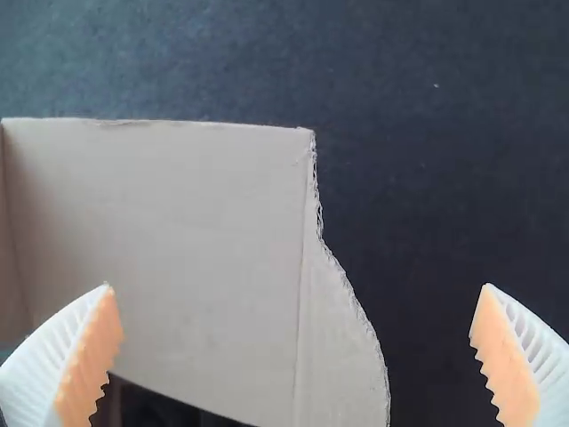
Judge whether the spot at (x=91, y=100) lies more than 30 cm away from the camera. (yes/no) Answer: yes
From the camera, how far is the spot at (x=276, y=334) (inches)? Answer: 7.0 in
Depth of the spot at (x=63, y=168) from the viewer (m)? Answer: 0.189 m
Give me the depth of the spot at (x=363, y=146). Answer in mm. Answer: 300 mm
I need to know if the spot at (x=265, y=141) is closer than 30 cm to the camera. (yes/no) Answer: yes
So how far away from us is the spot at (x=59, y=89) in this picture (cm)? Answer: 40.0 cm
